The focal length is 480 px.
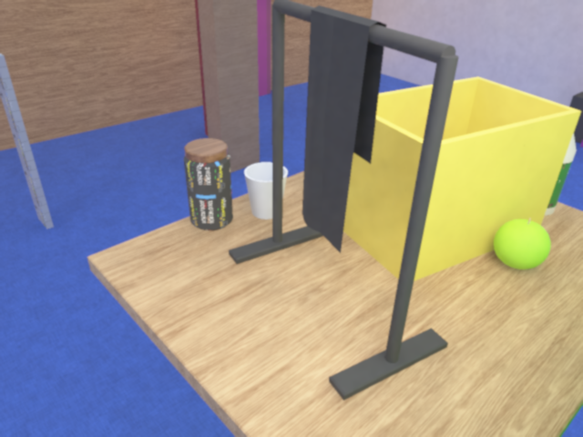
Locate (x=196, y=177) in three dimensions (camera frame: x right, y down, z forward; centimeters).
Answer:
(-15.1, -6.6, 76.4)

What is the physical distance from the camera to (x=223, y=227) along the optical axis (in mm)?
822

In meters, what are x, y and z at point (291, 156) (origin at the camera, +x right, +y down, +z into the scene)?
(-0.003, -0.408, 3.141)

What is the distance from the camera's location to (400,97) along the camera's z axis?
787mm

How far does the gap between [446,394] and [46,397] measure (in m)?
1.44

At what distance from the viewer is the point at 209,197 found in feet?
2.56

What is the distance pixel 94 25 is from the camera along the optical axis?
10.364ft

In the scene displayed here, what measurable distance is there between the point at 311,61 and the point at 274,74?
0.10 m

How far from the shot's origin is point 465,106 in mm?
874

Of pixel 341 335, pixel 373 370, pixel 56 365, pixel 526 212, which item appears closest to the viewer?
pixel 373 370

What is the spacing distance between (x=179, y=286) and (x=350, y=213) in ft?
0.97

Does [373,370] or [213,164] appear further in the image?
[213,164]

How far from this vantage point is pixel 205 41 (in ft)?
8.34

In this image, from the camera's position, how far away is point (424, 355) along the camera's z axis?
584 mm

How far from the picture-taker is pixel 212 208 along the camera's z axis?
793 mm

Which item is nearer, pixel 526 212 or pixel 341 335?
pixel 341 335

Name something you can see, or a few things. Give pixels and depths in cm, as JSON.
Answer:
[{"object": "cup", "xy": [261, 188], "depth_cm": 81.5}]

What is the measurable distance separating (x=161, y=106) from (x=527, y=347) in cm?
351.6
